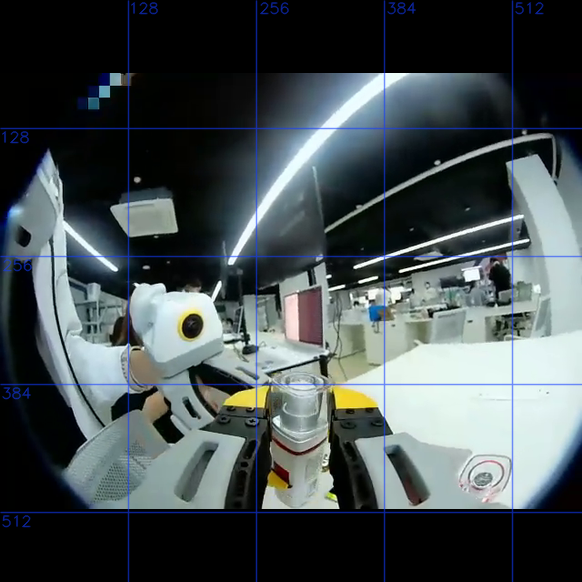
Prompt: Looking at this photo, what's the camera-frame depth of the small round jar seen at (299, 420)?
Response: around 0.09 metres

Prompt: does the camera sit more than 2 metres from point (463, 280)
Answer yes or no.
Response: yes

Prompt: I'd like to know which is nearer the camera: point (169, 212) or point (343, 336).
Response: point (169, 212)

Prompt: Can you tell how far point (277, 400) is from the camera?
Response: around 0.09 metres

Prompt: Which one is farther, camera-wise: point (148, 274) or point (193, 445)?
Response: point (148, 274)

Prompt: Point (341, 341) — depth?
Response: around 3.60 metres

